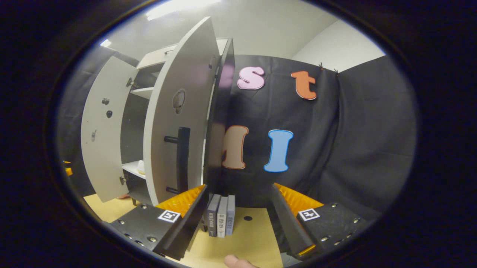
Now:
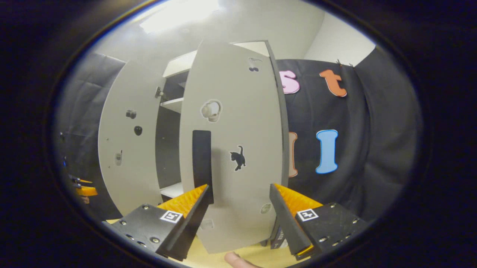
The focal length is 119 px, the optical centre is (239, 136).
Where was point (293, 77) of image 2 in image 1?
[261, 74]
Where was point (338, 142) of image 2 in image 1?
[291, 144]
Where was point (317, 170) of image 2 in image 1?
[265, 168]
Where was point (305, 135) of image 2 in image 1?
[256, 131]
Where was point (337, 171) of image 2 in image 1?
[287, 172]
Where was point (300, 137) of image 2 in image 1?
[251, 132]
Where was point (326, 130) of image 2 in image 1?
[280, 130]
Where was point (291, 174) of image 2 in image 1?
[238, 166]
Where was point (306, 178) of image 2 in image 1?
[253, 173]
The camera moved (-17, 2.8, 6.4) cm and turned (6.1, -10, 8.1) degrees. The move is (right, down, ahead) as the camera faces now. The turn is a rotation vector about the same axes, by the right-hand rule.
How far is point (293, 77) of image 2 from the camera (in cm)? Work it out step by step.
Same point in image 1: (261, 74)
Lens distortion: too large to triangulate
Depth ≈ 70.9 cm
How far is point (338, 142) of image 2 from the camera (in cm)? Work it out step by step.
Same point in image 1: (291, 144)
Lens distortion: too large to triangulate
Depth ≈ 59.6 cm
